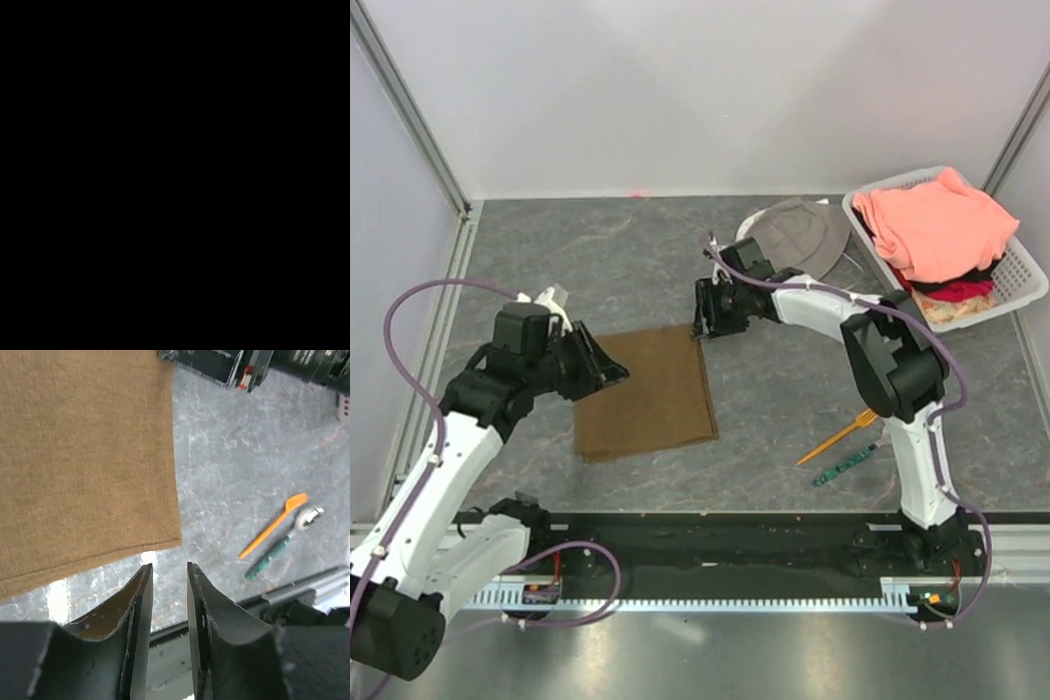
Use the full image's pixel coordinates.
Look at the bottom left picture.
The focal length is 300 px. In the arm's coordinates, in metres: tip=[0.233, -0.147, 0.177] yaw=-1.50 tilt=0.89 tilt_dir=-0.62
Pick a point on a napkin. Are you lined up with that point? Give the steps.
Napkin: at (48, 463)
Spot straight below the gripper: (60, 519)
Gap right in the image ≈ -0.006 m
Gap up in the image ≈ 0.052 m
Image right, in the arm's axes = (cos(yaw), sin(yaw)) = (cos(-1.50), sin(-1.50)) = (0.071, -0.997)
Image up, in the arm's axes = (-sin(yaw), cos(yaw)) = (0.997, 0.071)
Move = gap right × image right + gap up × image up = -0.006 × (0.071, -0.997) + 0.052 × (0.997, 0.071) = (0.051, 0.010) m
Goal = tip + move = (0.233, -0.147) + (0.051, 0.010) = (0.284, -0.137) m
Length of the move = √(0.051² + 0.010²) = 0.052 m
Lined up (within 0.02 m)? 0.052 ≥ 0.02, so no
